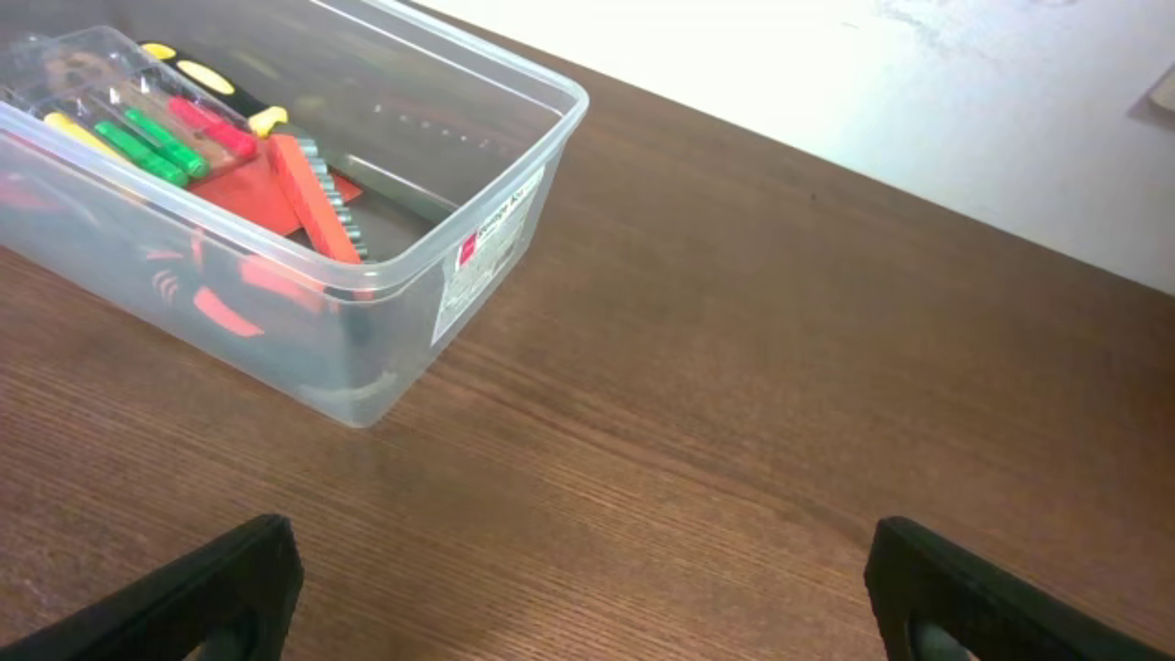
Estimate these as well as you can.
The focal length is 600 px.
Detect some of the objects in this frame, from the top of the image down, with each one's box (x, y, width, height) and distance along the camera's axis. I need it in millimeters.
clear plastic bin: [0, 0, 588, 426]; 331 mm
clear plastic package: [0, 26, 257, 161]; 321 mm
black and yellow tool: [140, 42, 148, 96]; 350 mm
green handled screwdriver: [123, 108, 88, 70]; 299 mm
green handled screwdriver: [94, 119, 95, 68]; 290 mm
orange plastic tool: [268, 134, 94, 130]; 314 mm

